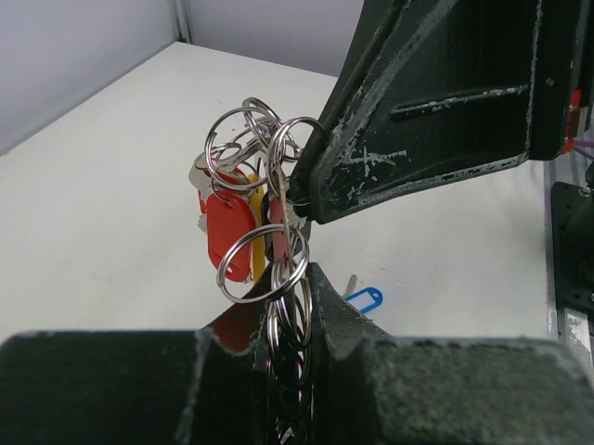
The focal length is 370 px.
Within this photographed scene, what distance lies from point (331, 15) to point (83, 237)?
54.8 centimetres

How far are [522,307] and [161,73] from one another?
664 millimetres

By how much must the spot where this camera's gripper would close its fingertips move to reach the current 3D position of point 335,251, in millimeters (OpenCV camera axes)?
(43, 11, 259)

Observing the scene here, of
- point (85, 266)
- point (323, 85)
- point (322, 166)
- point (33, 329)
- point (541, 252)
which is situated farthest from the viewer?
point (323, 85)

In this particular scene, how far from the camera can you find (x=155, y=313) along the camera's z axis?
1.162ft

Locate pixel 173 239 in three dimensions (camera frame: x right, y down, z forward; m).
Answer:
(-0.141, 0.015, 0.413)

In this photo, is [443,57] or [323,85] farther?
[323,85]

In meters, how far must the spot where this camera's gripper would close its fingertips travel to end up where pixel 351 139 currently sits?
0.068

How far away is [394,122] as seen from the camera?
0.104m

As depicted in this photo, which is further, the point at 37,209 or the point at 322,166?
the point at 37,209

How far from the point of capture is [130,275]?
381 millimetres

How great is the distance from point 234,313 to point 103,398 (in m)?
0.062

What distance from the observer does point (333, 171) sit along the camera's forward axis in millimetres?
96

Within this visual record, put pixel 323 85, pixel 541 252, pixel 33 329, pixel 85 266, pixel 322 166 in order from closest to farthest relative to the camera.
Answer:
1. pixel 322 166
2. pixel 33 329
3. pixel 85 266
4. pixel 541 252
5. pixel 323 85

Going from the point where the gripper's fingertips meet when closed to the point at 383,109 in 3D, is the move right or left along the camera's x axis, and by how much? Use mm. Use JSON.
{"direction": "right", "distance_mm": 24}

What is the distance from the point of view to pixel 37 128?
0.552m

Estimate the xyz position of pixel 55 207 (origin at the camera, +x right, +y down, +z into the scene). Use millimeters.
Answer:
(-296, -23, 440)

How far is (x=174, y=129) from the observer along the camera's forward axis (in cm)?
54.7

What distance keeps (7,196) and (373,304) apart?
0.462 meters

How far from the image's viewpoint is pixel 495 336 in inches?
13.72

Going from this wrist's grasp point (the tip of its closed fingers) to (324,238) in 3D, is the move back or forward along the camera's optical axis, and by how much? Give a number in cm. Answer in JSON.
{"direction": "forward", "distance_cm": 27.1}

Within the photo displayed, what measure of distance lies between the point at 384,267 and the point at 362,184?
0.309 metres

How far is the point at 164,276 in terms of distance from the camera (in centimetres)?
38.1

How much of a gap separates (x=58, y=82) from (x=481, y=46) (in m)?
0.655

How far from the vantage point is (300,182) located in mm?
101

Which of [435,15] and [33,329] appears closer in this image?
[435,15]

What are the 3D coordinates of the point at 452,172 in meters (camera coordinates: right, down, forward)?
(0.050, -0.017, 0.116)
